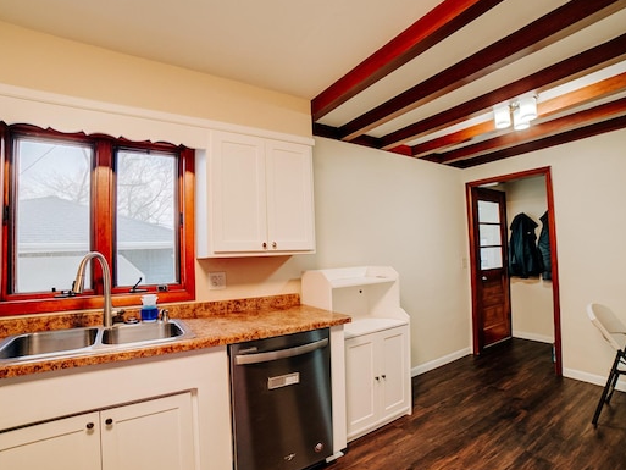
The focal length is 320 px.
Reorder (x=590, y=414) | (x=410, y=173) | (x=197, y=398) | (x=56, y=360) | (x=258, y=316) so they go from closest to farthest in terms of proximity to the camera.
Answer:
(x=56, y=360) → (x=197, y=398) → (x=258, y=316) → (x=590, y=414) → (x=410, y=173)

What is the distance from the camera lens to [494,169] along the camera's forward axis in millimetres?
3801

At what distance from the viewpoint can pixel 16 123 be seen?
1.68 m

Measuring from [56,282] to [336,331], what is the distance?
5.60ft

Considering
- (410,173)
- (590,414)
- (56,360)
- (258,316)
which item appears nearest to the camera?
(56,360)

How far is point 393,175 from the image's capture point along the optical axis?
339 cm

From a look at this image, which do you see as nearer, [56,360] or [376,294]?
[56,360]

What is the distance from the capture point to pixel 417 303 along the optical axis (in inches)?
136

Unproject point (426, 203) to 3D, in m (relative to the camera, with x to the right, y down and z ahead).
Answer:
(1.31, -0.37, 3.68)

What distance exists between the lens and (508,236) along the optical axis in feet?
15.3

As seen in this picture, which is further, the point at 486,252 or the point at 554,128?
the point at 486,252

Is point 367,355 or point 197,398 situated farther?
point 367,355

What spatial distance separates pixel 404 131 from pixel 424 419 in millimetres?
2497

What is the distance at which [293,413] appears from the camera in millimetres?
1785

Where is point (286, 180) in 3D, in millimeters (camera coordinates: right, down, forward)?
(-197, -400, 2305)

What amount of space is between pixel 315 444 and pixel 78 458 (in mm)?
1190

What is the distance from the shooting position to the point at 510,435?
2241 millimetres

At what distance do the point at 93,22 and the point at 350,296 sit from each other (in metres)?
2.51

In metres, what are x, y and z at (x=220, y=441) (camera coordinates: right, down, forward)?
(-0.48, 1.06, 1.61)

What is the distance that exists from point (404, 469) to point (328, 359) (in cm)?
79

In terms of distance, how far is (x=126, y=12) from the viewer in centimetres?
158

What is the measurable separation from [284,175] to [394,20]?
1.13 meters

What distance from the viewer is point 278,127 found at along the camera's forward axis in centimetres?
240
